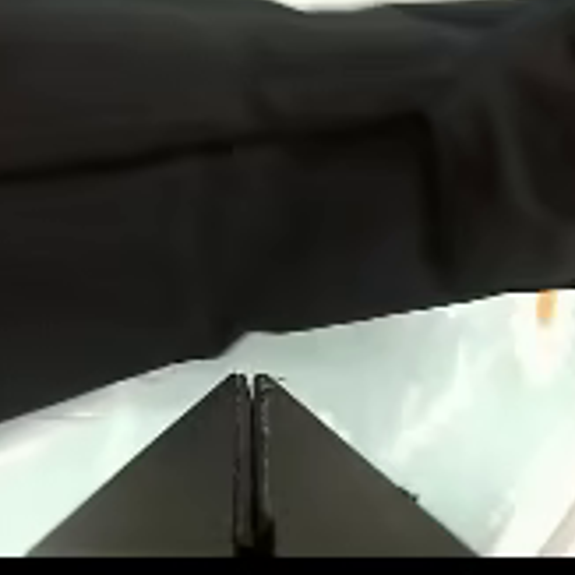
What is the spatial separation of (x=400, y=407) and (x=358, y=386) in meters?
0.045

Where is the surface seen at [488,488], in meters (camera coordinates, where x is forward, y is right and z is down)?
(0.565, 0.132, 0.133)

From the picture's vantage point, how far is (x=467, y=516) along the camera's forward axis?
0.542 metres

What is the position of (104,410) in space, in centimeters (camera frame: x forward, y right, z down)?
(31.4, -6.8, 4.6)

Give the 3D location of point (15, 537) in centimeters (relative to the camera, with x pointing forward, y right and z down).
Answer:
(28.6, -9.2, 8.5)

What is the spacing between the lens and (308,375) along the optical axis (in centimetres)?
40.8

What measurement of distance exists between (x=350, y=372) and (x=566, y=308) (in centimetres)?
28.9

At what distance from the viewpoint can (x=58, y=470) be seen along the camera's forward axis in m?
0.299

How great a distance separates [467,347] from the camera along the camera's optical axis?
0.536 meters

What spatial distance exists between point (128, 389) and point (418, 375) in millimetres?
215

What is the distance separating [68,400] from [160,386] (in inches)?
1.74

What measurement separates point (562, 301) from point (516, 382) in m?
0.097

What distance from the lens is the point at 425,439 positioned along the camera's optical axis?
499mm

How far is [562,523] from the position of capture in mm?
668

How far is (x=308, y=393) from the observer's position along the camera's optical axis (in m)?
0.409

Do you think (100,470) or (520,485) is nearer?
(100,470)

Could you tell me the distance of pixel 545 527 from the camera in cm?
64.0

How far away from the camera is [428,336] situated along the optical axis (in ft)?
1.634

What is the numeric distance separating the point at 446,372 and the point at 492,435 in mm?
81
